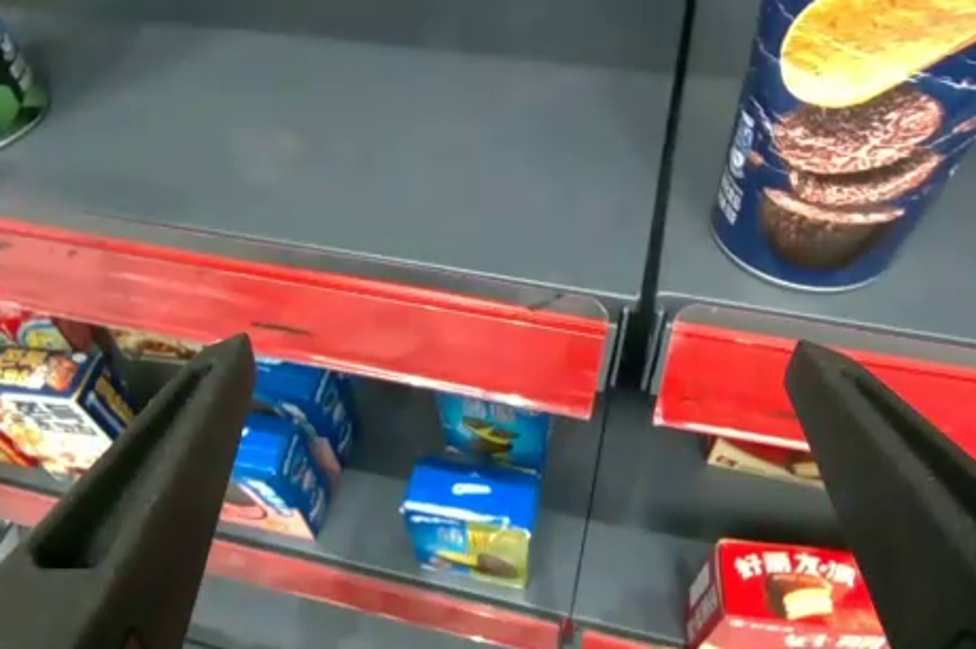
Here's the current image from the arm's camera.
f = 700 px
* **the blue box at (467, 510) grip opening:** 9.7 centimeters
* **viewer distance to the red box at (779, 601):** 48.3 centimeters
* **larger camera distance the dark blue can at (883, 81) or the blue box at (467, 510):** the blue box
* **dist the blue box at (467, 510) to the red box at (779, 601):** 22.6 centimeters
